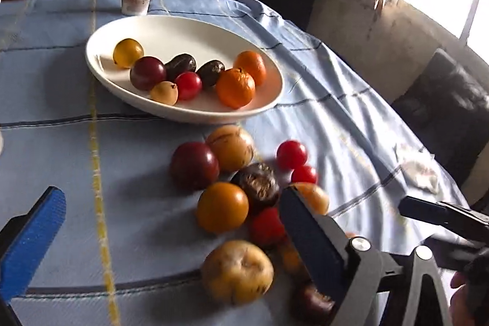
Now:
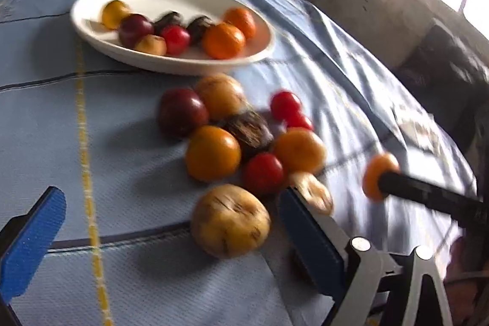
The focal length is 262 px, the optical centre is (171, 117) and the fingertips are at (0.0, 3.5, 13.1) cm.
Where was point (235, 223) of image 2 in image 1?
[243, 278]
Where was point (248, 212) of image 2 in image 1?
[255, 267]
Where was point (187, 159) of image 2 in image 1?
[198, 211]
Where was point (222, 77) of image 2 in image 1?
[233, 129]
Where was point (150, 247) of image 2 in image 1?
[162, 293]
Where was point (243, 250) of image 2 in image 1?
[248, 300]
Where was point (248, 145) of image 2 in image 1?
[256, 199]
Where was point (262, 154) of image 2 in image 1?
[269, 208]
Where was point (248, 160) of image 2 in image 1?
[256, 213]
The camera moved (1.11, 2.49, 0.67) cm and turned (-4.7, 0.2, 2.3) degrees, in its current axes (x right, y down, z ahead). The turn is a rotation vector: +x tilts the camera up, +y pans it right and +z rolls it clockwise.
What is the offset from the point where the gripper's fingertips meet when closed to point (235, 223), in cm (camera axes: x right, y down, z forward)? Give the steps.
Same point in image 1: (243, 278)
Lens distortion: too large to triangulate
Depth by eye ≈ 12.9 cm
Right of the camera ≈ 3.4 cm
Down from the camera ≈ 5.7 cm
Offset = (right, down, depth) − fingertips = (3.4, 5.7, 12.9) − (0.0, 3.5, 13.1) = (3.4, 2.2, -0.2) cm
If I closed now, would that point be between the fingertips? no
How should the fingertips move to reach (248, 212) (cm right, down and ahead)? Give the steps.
Same point in image 1: (255, 267)
Lens distortion: too large to triangulate
Depth by eye ≈ 13.4 cm
Right of the camera ≈ 4.3 cm
Down from the camera ≈ 5.3 cm
Offset = (right, down, depth) − fingertips = (4.3, 5.3, 13.4) − (0.0, 3.5, 13.1) = (4.3, 1.8, 0.3) cm
If I closed now, would that point be between the fingertips? no
